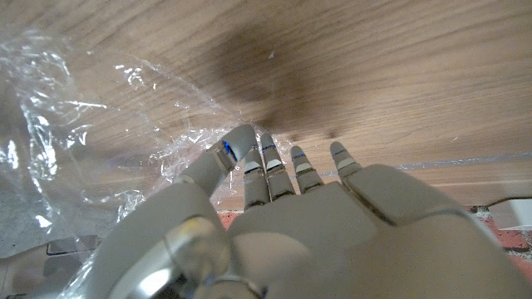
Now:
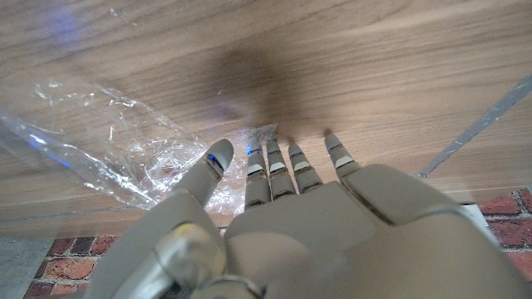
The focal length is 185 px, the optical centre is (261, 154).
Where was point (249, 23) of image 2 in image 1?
out of view
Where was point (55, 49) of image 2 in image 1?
[105, 24]
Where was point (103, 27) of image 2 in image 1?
out of view
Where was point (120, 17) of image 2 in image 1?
out of view
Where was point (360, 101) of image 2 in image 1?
[475, 43]
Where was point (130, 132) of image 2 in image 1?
[180, 112]
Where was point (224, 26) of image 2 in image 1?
out of view
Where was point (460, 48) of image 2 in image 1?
out of view
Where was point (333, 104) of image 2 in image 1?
[428, 53]
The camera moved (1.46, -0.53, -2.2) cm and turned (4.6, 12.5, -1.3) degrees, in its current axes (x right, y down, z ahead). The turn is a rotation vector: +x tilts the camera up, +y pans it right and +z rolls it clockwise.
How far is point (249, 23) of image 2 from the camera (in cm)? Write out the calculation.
In image 1: out of view, so can't triangulate
Depth by eye ~ 10.7 cm
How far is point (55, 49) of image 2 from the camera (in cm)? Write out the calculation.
In image 1: (105, 24)
Lens distortion: small, but non-square pixels can throw off triangulation
Depth by eye ~ 11.7 cm
